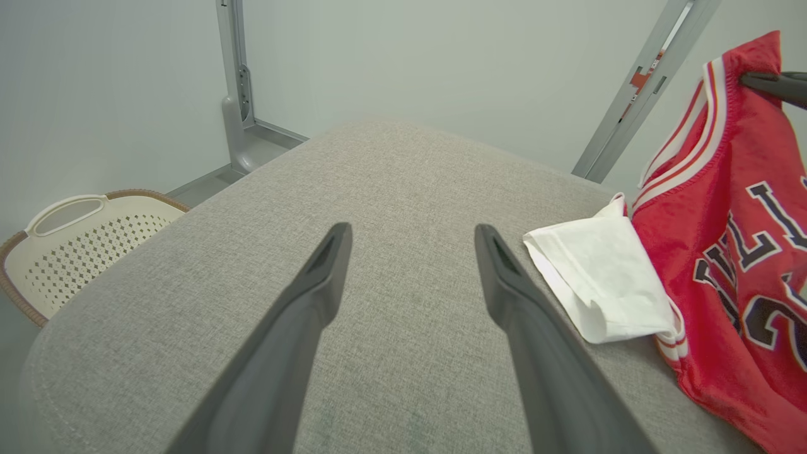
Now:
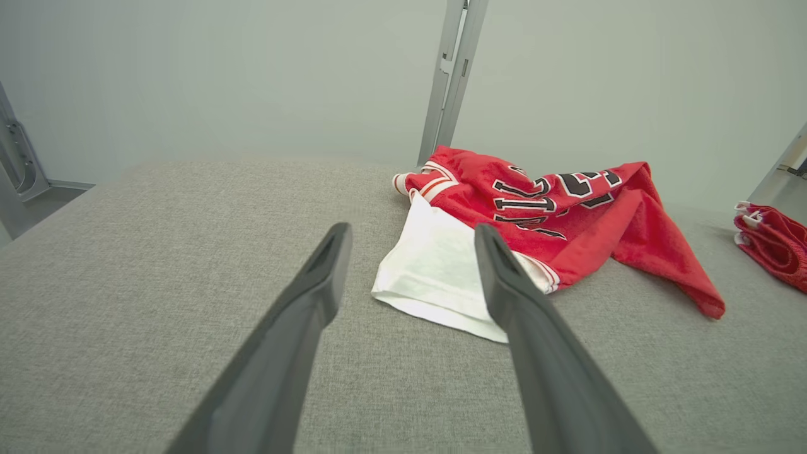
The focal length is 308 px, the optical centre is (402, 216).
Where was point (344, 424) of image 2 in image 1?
hidden
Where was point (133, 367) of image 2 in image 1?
[384, 282]
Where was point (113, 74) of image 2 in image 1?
[323, 41]
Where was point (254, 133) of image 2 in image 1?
[421, 113]
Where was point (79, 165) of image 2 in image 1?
[276, 111]
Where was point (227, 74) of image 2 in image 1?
[415, 55]
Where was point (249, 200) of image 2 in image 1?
[448, 174]
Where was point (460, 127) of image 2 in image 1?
[633, 146]
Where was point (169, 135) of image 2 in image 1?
[351, 100]
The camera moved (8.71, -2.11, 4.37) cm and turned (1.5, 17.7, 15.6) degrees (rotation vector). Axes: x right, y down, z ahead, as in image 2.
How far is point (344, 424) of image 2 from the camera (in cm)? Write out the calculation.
In image 1: hidden, so can't triangulate
Depth by eye ~ 16.4 cm
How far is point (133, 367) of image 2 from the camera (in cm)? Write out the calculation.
In image 1: (384, 282)
Lens distortion: too large to triangulate
Depth by eye ~ 16.9 cm
